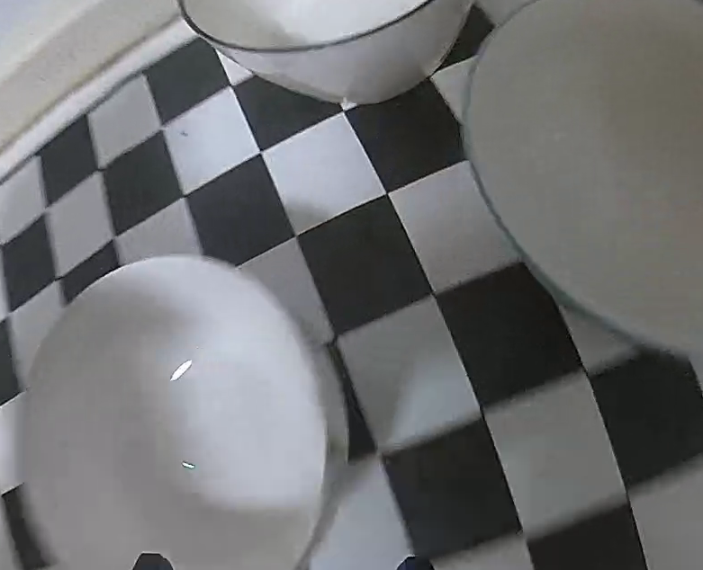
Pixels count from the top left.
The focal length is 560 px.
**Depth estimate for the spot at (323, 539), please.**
about 18.3 cm

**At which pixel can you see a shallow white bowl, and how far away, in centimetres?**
(176, 429), 20.8 cm

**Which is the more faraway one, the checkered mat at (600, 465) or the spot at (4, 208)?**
the spot at (4, 208)

